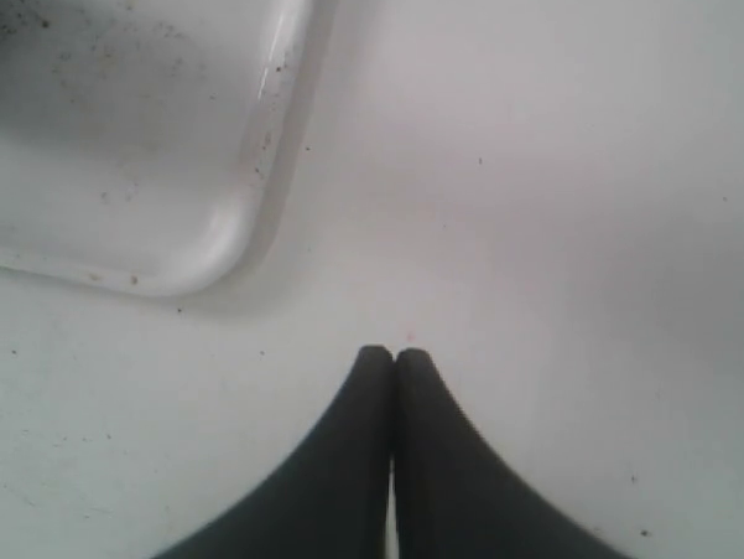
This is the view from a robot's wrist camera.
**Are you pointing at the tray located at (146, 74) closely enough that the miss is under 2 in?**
no

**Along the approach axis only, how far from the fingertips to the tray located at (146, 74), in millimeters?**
153

